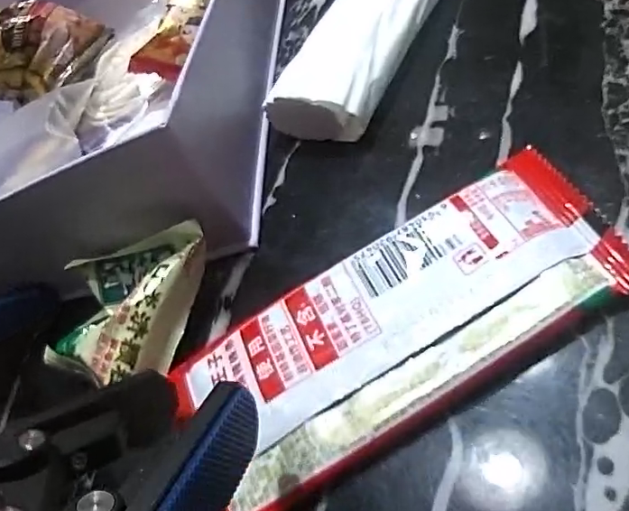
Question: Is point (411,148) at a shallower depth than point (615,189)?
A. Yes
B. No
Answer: B

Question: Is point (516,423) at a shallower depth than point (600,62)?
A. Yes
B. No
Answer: A

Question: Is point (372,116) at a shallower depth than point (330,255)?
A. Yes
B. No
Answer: B

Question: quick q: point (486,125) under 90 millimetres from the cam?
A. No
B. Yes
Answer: A

